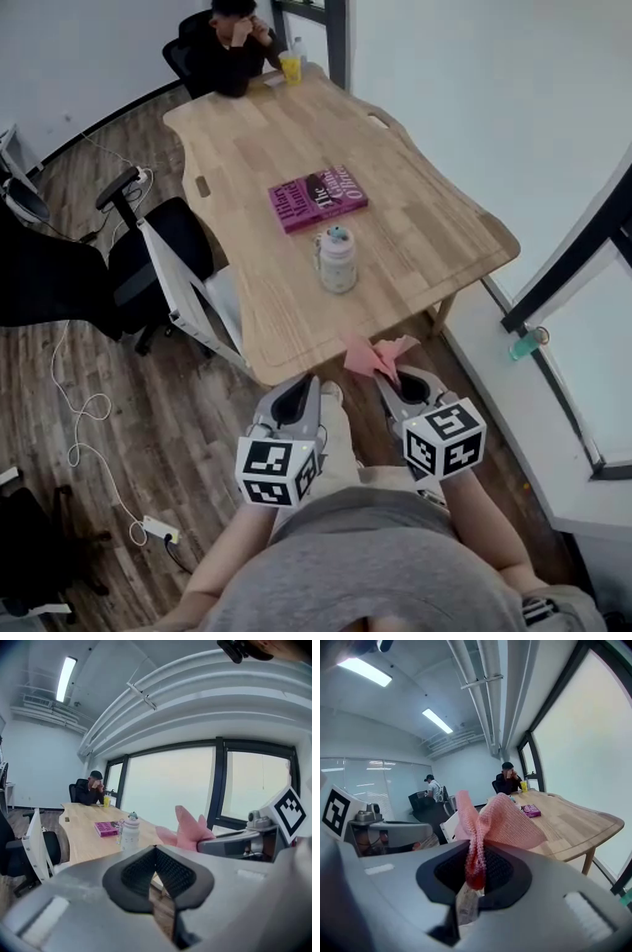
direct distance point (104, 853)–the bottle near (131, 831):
6.6 inches
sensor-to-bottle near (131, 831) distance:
13.6 inches
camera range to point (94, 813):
31.6 inches
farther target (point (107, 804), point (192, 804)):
point (107, 804)
